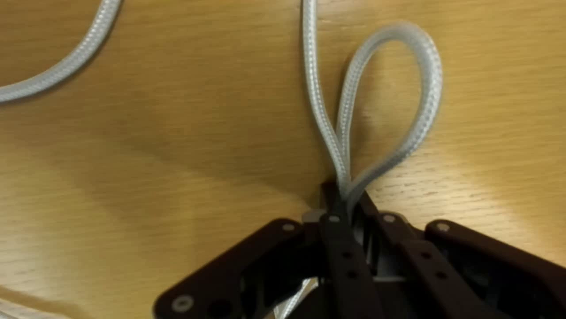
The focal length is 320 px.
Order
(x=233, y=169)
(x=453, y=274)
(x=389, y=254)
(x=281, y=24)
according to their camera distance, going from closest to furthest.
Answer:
(x=453, y=274)
(x=389, y=254)
(x=281, y=24)
(x=233, y=169)

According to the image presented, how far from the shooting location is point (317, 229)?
0.129 meters

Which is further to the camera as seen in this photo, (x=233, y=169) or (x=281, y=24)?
(x=233, y=169)

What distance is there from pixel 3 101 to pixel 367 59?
0.169 meters

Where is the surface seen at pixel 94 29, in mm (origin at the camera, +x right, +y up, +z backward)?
(-82, 57, -140)

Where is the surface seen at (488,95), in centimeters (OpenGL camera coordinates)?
(9.8, 3.2, -15.6)

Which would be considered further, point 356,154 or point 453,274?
point 356,154

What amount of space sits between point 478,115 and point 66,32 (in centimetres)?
19.5

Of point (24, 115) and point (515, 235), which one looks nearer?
point (24, 115)

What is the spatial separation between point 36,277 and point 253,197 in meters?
0.138

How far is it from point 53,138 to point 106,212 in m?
0.045

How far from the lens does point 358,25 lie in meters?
0.144

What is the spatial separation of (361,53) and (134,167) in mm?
124

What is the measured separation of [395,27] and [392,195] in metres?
0.084

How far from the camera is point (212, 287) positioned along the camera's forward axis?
0.090 meters

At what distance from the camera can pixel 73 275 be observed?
0.190 metres

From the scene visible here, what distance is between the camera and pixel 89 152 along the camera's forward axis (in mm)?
163

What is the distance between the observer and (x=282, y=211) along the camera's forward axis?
176 mm

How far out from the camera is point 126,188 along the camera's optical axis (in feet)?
0.560

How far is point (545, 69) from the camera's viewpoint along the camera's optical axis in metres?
0.152

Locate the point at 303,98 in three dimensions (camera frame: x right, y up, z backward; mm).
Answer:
(9, 30, -155)

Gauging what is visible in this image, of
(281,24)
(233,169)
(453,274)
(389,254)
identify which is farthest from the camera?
(233,169)

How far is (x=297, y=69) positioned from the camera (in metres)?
0.150
